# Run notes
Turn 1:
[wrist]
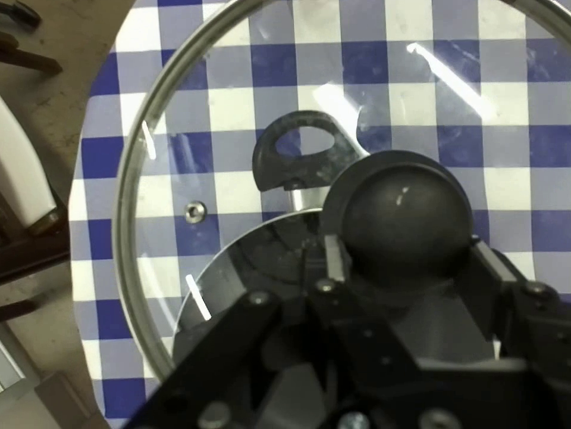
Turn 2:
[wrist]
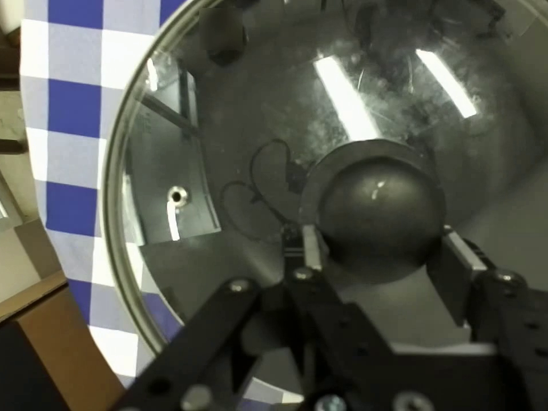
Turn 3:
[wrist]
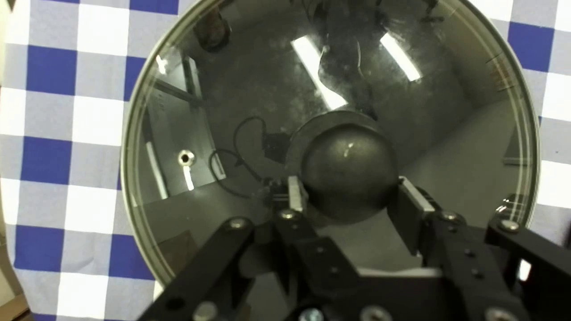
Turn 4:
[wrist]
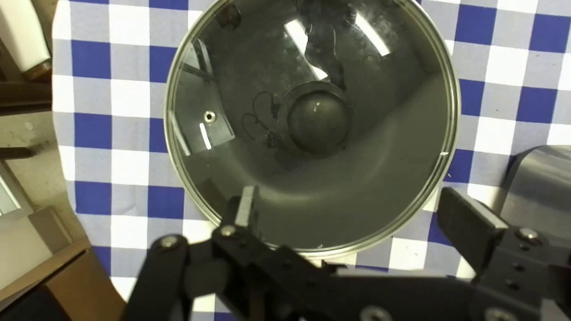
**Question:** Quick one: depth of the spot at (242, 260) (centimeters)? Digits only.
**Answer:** 10.0

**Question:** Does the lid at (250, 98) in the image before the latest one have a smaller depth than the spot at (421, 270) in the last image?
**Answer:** yes

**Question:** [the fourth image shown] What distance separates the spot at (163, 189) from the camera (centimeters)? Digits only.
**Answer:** 40.0

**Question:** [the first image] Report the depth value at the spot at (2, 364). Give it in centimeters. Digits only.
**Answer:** 122.9

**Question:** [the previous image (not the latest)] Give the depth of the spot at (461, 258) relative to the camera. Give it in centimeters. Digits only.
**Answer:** 9.5

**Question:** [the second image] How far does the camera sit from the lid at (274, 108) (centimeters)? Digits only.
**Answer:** 20.8

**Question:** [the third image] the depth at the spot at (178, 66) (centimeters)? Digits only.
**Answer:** 21.0

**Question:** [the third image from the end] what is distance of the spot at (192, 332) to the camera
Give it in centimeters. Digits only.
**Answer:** 10.1

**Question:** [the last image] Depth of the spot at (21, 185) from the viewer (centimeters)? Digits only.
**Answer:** 113.5

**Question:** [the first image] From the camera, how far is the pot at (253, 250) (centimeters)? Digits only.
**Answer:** 21.3

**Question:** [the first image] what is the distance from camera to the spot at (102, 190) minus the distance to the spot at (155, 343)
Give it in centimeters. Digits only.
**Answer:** 23.4

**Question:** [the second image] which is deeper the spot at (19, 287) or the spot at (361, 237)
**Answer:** spot at (19, 287)

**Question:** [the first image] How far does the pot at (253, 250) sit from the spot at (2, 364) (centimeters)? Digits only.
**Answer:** 131.1

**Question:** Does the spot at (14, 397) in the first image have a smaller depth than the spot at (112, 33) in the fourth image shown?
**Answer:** no

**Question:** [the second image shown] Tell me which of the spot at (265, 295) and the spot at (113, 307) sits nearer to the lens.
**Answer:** spot at (265, 295)

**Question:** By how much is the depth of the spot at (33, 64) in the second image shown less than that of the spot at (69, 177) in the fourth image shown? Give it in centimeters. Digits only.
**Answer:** 5.5

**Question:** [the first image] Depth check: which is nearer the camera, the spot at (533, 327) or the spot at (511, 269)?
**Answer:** spot at (533, 327)

